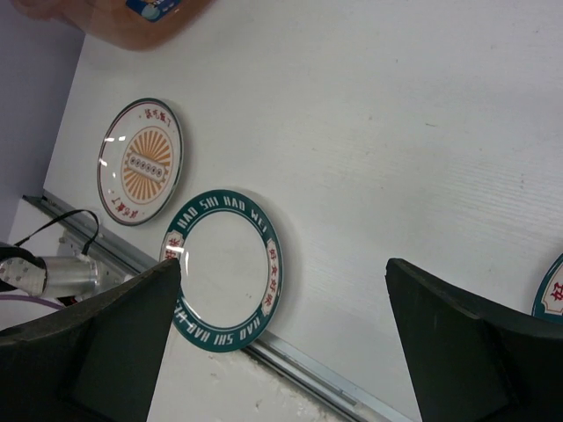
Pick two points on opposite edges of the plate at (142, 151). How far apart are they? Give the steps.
Physical size: about 19.6 cm
Edges: (140, 99), (140, 223)
Size in pixels = 223 - 99 = 124 px
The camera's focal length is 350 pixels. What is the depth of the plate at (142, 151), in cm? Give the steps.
Depth = focal length * physical size / size in pixels = 350 * 19.6 / 124 = 55.3 cm
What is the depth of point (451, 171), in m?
0.320
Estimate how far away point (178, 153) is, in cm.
49.4
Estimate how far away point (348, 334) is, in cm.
35.3
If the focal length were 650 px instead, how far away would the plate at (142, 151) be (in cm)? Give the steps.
Depth = focal length * physical size / size in pixels = 650 * 19.6 / 124 = 102.7 cm
